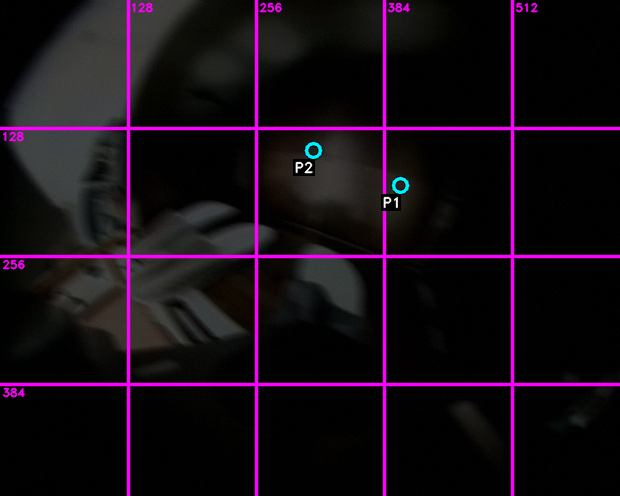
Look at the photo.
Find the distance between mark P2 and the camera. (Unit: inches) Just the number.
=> 15.9
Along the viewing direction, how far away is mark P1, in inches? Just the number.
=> 13.5
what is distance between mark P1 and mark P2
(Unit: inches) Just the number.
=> 10.9
